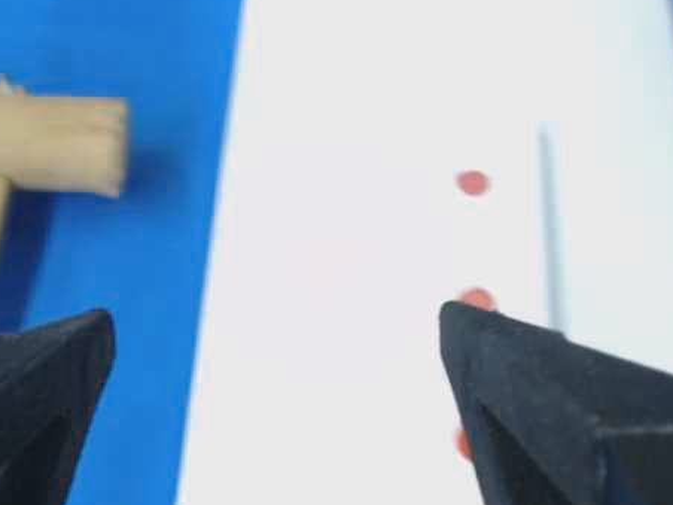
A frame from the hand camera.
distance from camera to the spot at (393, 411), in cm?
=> ~38.8 cm
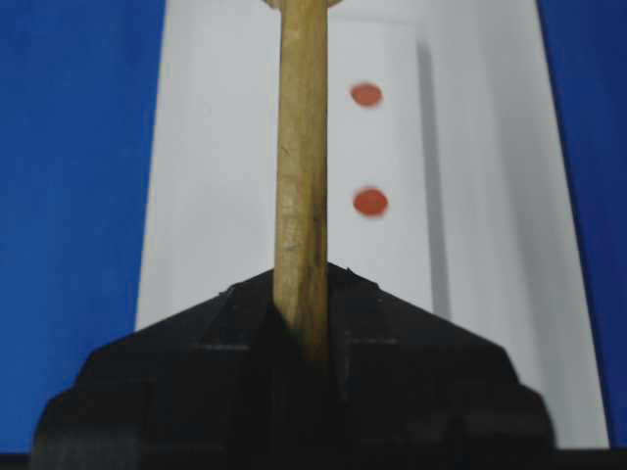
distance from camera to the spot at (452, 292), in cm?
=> ~33.0 cm
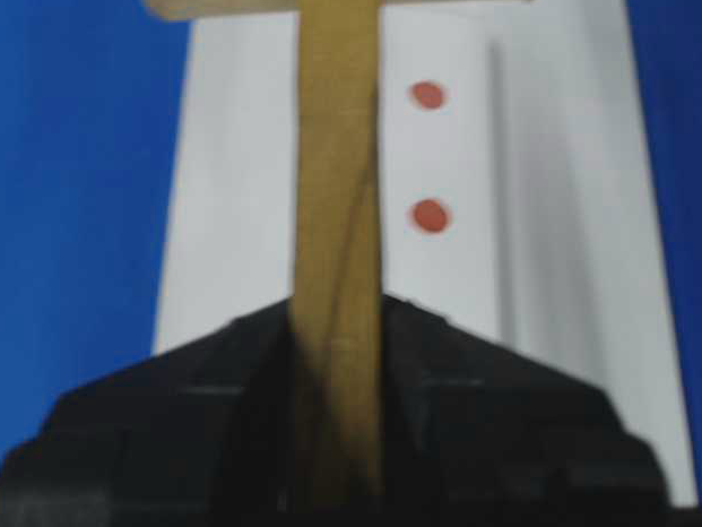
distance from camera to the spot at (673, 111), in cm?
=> ~38.4 cm
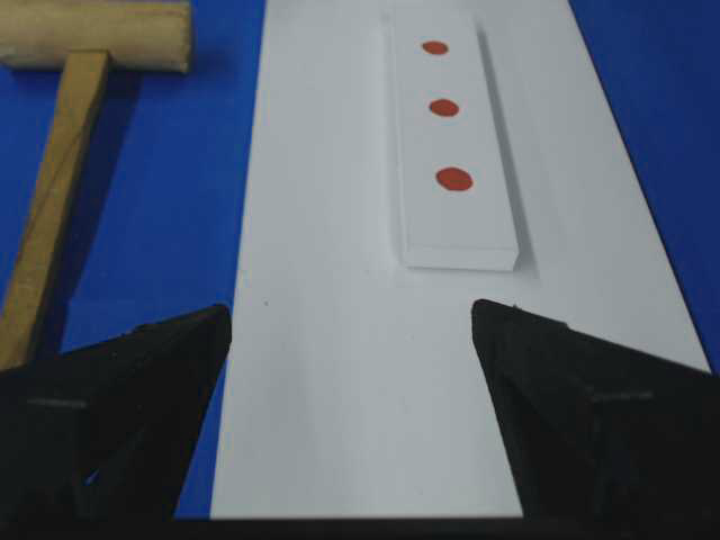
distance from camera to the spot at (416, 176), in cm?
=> ~39.2 cm
